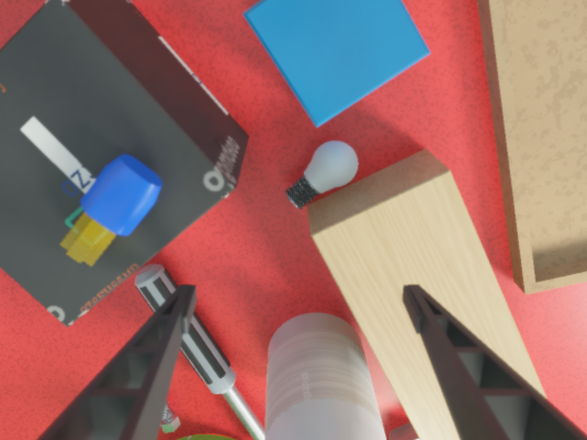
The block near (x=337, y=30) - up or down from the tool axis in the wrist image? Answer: up
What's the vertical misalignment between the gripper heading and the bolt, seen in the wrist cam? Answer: 117 mm down
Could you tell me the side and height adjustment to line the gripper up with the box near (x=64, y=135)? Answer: 72 mm to the left, 52 mm up
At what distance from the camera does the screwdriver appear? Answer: roughly 265 mm
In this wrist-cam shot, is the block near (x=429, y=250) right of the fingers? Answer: yes
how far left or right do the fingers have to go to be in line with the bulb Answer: 13 mm to the right
